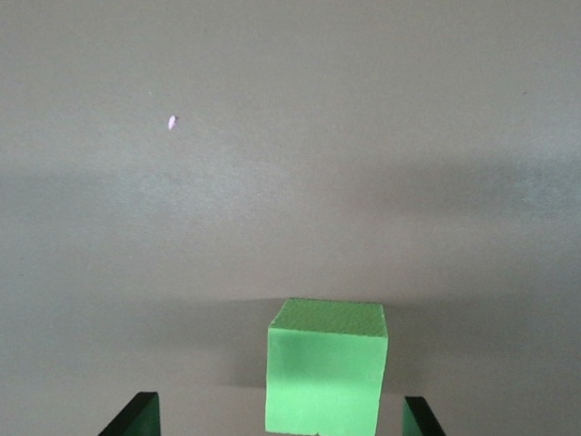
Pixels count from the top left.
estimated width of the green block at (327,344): 6.0 centimeters
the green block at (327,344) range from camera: 21.2 centimeters
